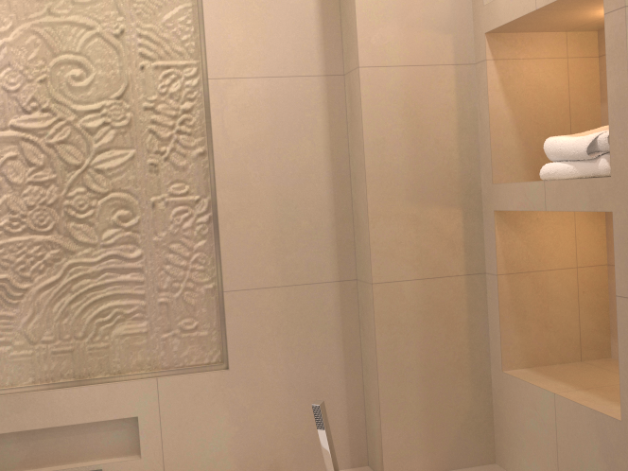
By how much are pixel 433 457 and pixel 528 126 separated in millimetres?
1047

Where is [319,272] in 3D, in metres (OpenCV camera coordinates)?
(0.02, 0.12, 2.61)

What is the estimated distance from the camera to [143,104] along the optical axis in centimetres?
249

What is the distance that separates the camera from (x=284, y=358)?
8.51 ft

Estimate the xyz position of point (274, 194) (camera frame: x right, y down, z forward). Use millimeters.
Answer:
(-120, -126, 2568)

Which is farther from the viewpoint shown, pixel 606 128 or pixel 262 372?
pixel 262 372

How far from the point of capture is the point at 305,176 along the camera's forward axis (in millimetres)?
2591

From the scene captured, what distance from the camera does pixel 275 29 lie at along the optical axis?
2.55 m

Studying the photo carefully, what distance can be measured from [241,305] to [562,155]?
3.39 ft

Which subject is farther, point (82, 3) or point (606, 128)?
point (82, 3)

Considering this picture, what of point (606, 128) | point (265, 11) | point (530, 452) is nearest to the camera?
point (606, 128)

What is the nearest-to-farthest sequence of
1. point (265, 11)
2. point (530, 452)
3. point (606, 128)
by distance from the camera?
point (606, 128) → point (530, 452) → point (265, 11)

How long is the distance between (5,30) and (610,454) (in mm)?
1971

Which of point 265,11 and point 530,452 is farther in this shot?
point 265,11

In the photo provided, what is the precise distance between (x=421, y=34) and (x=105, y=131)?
978 mm

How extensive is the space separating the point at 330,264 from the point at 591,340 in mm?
844

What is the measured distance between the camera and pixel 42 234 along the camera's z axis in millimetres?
2440

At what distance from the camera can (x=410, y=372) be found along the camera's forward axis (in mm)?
2536

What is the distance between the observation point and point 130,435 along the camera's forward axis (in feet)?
8.29

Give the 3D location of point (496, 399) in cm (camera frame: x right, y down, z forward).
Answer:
(56, 51, 258)

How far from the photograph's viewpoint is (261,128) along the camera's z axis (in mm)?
2552

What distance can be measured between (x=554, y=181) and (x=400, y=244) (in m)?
0.54

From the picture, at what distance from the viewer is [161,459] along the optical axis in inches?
98.9
